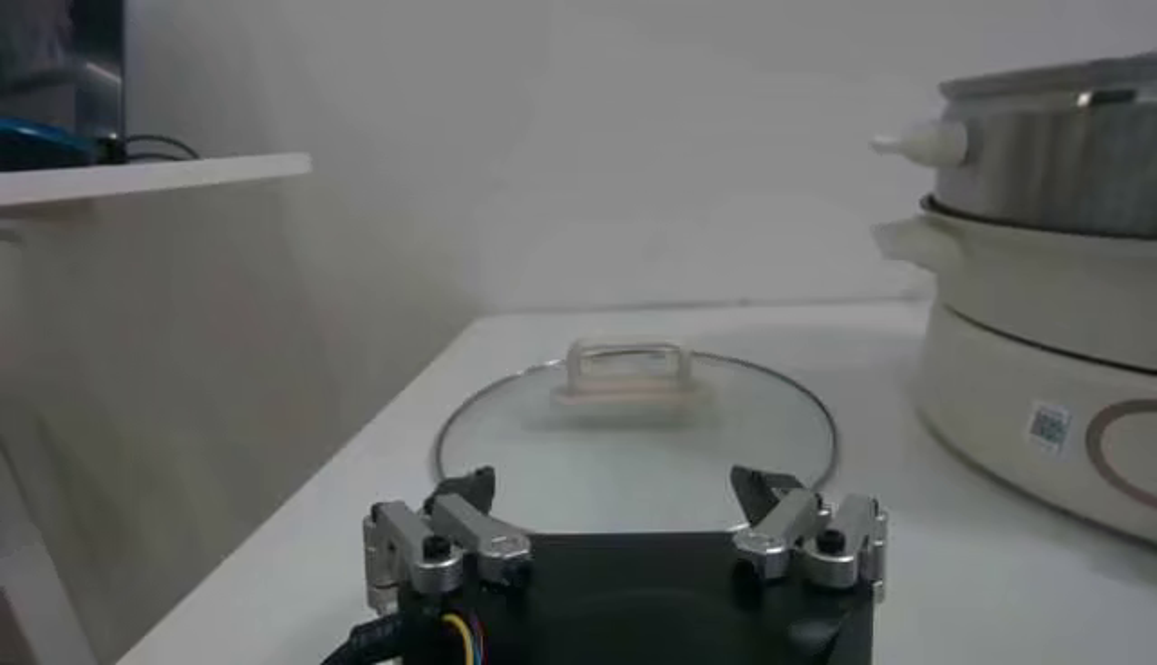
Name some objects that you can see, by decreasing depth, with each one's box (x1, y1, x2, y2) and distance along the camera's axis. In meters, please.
black monitor: [0, 0, 125, 170], 0.609 m
glass pot lid: [434, 340, 837, 533], 0.426 m
white shelf: [0, 154, 313, 208], 0.324 m
white electric cooker: [873, 54, 1157, 542], 0.274 m
metal steamer pot: [873, 52, 1157, 239], 0.264 m

